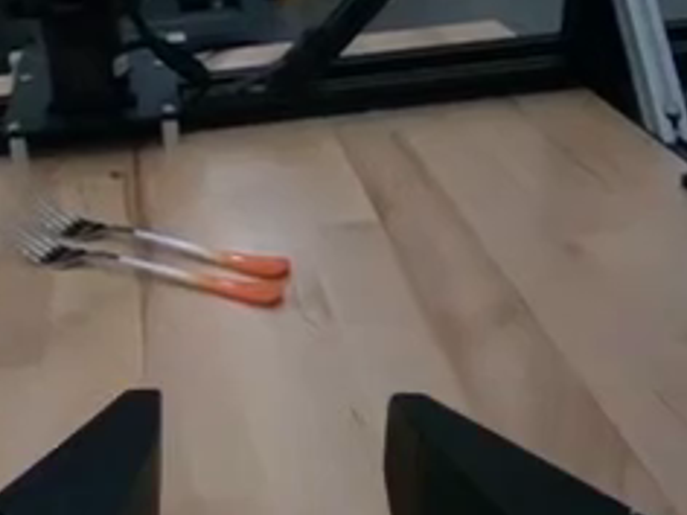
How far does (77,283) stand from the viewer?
490 mm

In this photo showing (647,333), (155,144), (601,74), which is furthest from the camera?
(601,74)

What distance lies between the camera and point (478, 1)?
11.260 feet

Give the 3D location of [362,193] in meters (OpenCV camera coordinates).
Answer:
(0.009, -0.038, 0.580)

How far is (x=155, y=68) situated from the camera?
2.313ft

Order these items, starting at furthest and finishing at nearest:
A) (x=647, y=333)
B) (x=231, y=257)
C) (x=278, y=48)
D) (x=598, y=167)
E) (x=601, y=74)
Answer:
1. (x=278, y=48)
2. (x=601, y=74)
3. (x=598, y=167)
4. (x=231, y=257)
5. (x=647, y=333)

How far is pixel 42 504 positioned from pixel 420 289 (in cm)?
41.3

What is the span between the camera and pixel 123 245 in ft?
1.720

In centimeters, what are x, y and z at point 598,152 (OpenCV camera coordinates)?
(15.6, -6.5, 62.2)

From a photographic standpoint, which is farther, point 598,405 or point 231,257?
point 231,257

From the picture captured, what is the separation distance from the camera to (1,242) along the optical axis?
1.744 ft

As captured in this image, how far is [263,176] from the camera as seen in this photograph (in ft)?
1.982

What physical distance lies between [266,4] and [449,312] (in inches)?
126.16

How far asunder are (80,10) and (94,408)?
13.14 inches

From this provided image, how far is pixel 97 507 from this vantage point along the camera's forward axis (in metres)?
0.072

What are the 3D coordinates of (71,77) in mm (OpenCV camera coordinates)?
(-193, -128, 648)

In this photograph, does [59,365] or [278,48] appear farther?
[278,48]

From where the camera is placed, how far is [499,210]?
556 mm

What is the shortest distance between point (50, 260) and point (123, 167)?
12.4 cm

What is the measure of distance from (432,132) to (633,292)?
0.222m

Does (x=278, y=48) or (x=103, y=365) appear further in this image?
(x=278, y=48)

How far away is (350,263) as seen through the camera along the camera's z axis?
1.657 ft

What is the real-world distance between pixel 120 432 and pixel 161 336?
1.200 feet
